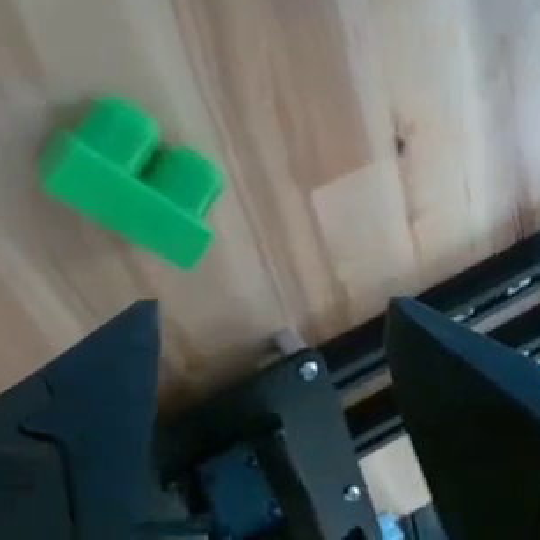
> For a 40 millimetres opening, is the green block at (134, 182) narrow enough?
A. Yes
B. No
B. No
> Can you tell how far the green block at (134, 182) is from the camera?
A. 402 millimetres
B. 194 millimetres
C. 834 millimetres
B. 194 millimetres
